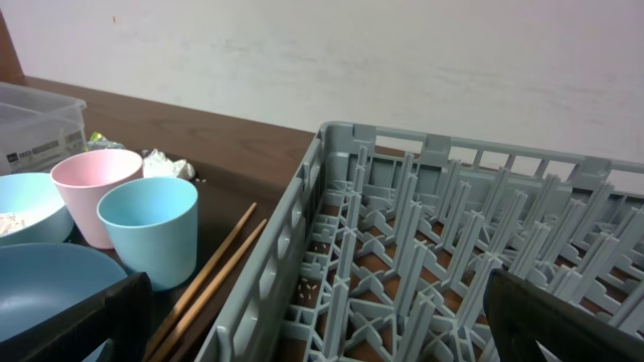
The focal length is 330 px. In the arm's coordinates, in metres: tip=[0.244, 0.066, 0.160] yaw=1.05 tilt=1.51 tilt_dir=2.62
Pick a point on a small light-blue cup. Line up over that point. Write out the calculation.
Small light-blue cup: at (146, 209)
Where the gripper would land: below the picture
Gap right in the picture ≈ -0.158 m
Gap up in the picture ≈ 0.187 m
Picture right, in the arm's axes = (cos(yaw), sin(yaw)) = (cos(1.05), sin(1.05)) = (0.498, 0.867)
Picture up, in the arm's axes = (-sin(yaw), cos(yaw)) = (-0.867, 0.498)
Move = gap right × picture right + gap up × picture up = -0.158 × (0.498, 0.867) + 0.187 × (-0.867, 0.498) = (-0.241, -0.044) m
Target = tip + move = (0.244, 0.066) + (-0.241, -0.044) = (0.003, 0.022) m
Length of the move = √((-0.241)² + (-0.044)²) = 0.245 m
Lined up before the move (within 0.02 m)? 0.245 ≥ 0.02, so no
